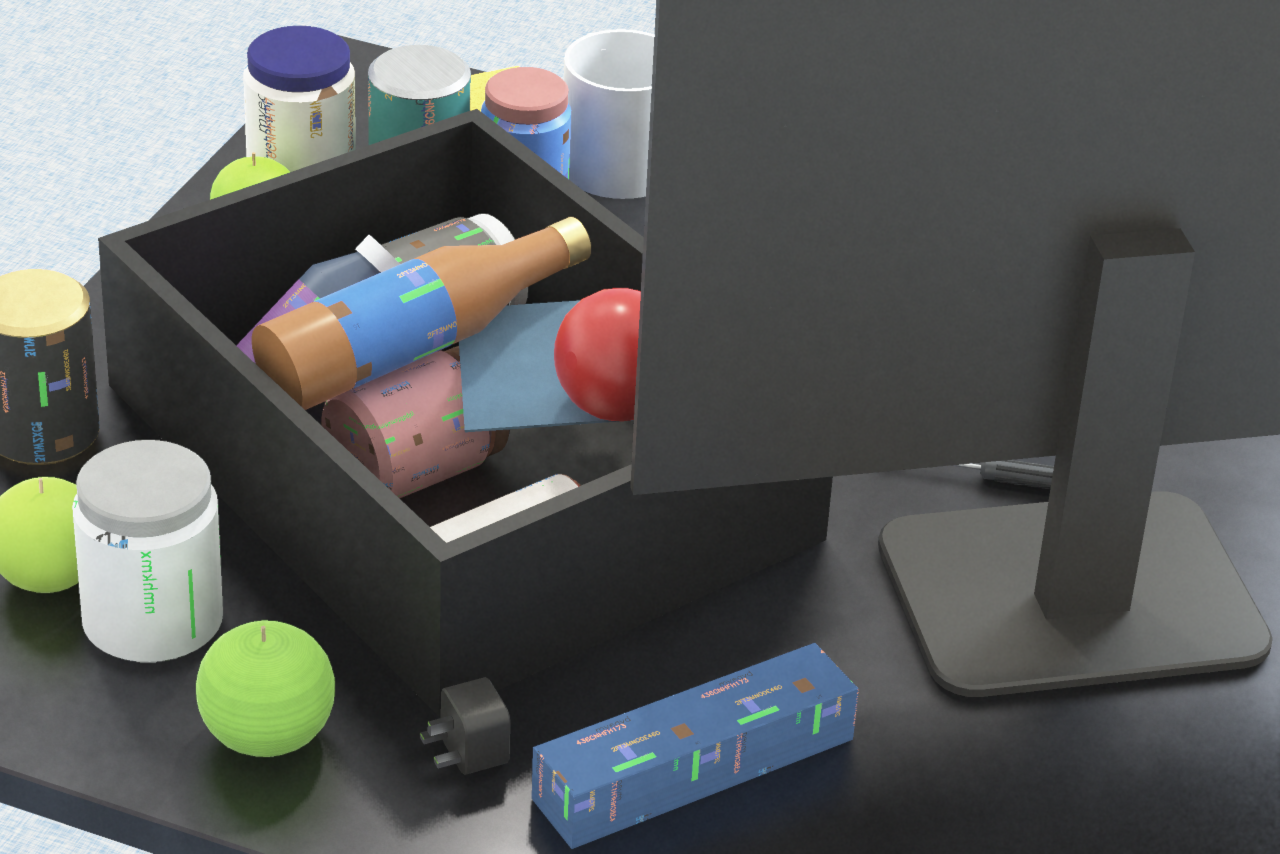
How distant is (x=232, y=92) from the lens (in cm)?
409.7

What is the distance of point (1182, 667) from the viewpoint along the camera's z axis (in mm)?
1900

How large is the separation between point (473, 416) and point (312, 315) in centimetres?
12.2

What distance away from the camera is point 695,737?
5.842ft

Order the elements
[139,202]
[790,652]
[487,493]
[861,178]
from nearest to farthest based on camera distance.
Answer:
[861,178]
[790,652]
[487,493]
[139,202]

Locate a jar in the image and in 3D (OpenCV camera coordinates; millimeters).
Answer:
[148,551], at (-288, 73, 1815)

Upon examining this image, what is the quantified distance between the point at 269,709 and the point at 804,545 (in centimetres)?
39.4

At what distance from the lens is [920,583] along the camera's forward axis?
1.951m

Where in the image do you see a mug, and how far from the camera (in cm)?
[610,111], 226.6 cm

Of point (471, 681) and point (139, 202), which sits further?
point (139, 202)

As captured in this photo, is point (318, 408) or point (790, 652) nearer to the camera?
point (790, 652)

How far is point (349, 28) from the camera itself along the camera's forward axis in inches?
167.13

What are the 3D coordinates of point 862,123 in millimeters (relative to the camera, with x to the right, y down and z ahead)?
(123, -167, 1707)

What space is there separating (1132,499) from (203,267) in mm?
641

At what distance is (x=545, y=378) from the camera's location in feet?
6.497

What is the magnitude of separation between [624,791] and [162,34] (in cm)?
264.0

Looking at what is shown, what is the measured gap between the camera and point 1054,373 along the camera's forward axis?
1.844 m

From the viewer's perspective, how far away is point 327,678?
179.2cm

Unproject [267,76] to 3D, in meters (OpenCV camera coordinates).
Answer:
(-0.267, -0.251, 2.216)
